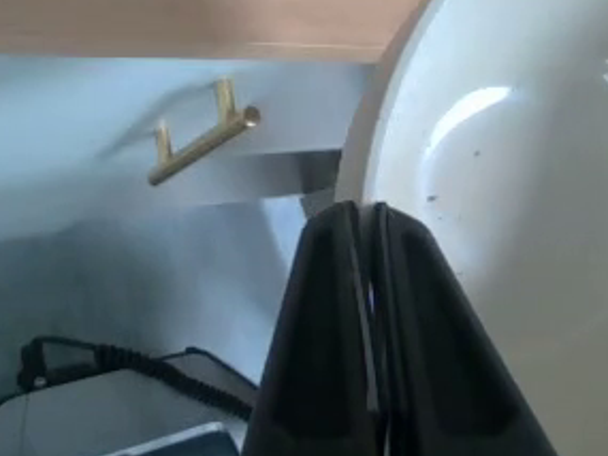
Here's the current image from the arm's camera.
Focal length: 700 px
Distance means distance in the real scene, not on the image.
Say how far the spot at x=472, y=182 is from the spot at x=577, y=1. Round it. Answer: 5 centimetres
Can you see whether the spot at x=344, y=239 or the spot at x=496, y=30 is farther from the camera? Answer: the spot at x=496, y=30
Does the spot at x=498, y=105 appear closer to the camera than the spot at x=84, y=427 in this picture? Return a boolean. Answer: true
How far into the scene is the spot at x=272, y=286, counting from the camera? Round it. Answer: 116 centimetres
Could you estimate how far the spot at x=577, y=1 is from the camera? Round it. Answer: 17 centimetres
